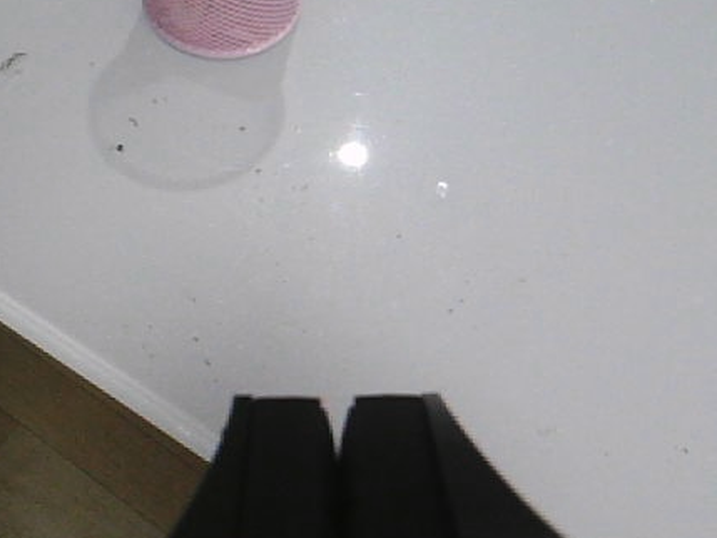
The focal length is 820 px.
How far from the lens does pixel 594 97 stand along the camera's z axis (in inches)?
16.55

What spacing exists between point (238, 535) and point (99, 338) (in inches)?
10.68

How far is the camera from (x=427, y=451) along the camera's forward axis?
3.96 inches

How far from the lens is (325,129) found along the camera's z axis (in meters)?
0.396

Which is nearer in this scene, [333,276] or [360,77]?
[333,276]

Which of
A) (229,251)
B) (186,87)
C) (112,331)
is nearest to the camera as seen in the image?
(112,331)

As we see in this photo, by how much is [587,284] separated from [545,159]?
0.220ft

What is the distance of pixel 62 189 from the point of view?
14.42 inches

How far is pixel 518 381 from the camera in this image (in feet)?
1.148

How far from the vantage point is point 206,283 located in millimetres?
354

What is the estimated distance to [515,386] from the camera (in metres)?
0.349

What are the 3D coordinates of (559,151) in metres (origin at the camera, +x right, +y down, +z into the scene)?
(0.097, -0.057, 0.404)

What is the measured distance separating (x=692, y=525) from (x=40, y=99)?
338 millimetres

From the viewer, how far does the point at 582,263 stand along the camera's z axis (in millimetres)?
378

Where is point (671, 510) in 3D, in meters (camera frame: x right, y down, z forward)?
(0.122, 0.094, 0.334)

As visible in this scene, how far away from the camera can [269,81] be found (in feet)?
1.327

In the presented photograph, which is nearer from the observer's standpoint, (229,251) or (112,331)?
(112,331)

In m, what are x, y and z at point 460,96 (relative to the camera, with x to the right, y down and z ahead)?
(0.051, -0.087, 0.413)

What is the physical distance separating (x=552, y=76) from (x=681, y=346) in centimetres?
15.0

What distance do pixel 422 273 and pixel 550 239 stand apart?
0.063 metres

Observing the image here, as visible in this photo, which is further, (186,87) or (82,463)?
(82,463)

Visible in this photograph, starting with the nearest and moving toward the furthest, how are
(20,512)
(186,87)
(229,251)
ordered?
(229,251), (186,87), (20,512)

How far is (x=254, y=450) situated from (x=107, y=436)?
0.964 meters
